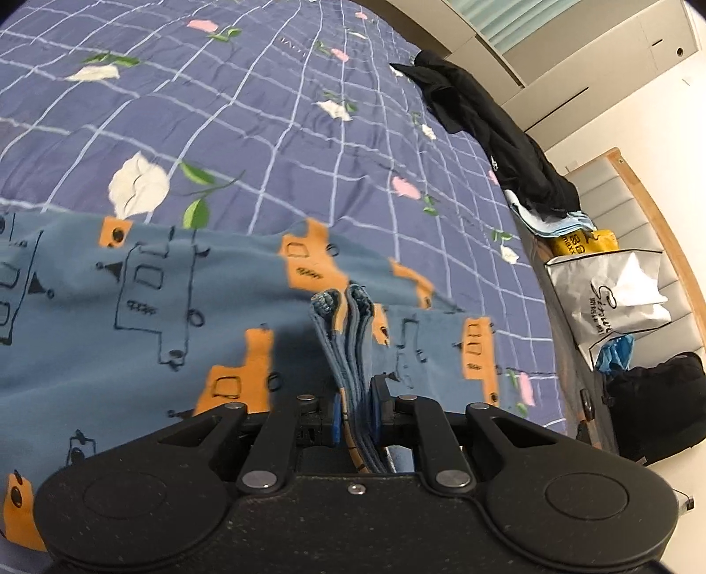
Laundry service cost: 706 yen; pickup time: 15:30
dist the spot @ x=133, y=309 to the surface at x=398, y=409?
0.129 meters.
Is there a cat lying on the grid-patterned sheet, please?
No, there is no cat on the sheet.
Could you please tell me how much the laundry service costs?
The laundry service costs 706 yen.
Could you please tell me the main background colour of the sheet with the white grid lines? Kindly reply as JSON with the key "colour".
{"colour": "blue-purple"}
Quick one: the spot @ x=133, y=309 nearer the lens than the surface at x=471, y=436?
No.
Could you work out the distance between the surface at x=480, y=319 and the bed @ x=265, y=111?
0.296 meters.
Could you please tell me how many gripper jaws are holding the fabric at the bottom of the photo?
Two jaws
